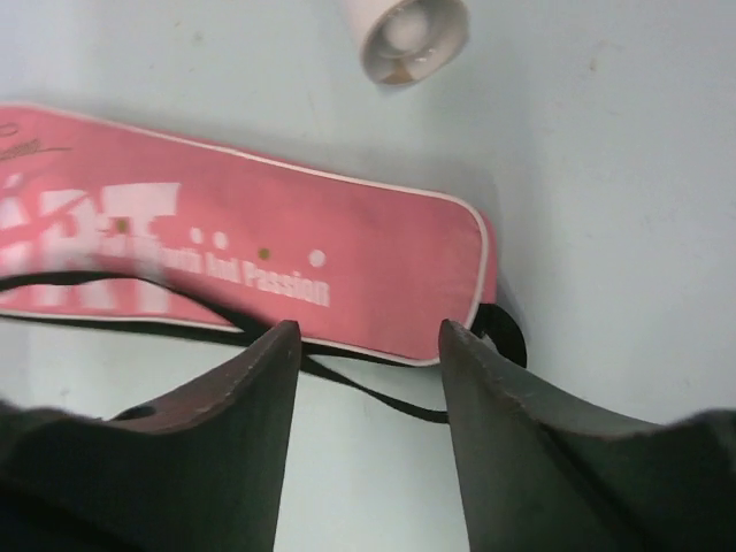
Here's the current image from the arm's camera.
Is the black strap near [495, 322] located at the right of the gripper, in this picture? True or false? true
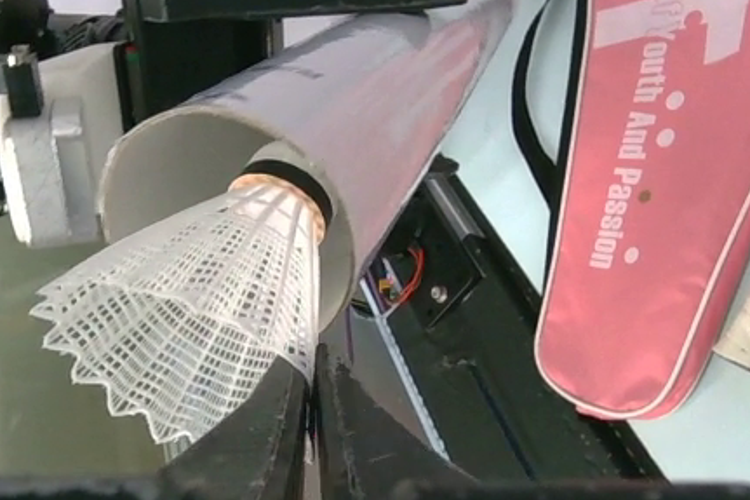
Is the white shuttlecock near [180, 314] located at the right of the gripper, in this picture? True or false? false
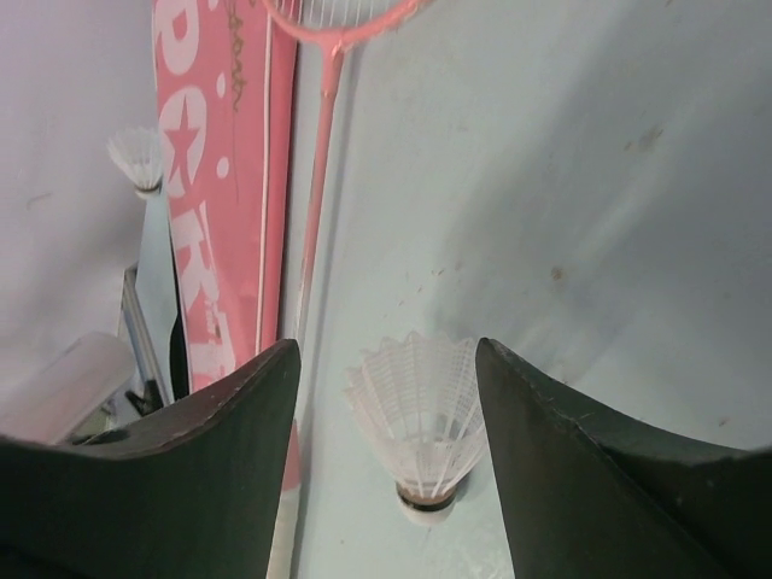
Is the white shuttlecock near [411, 395] located at the right of the gripper, in this picture? True or false? true
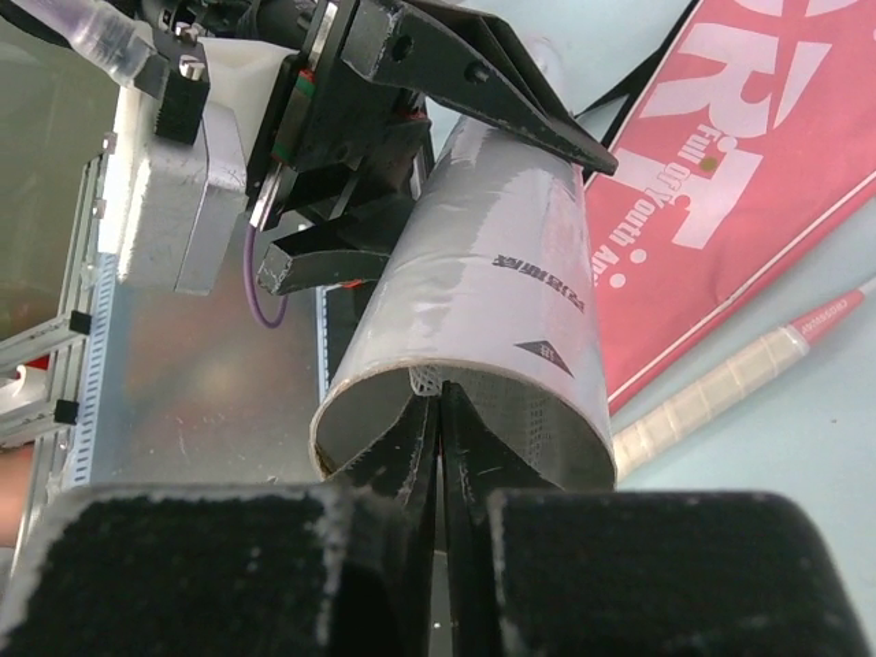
Is the tube near [96, 28] located at the right of the gripper, in this picture? True or false? false
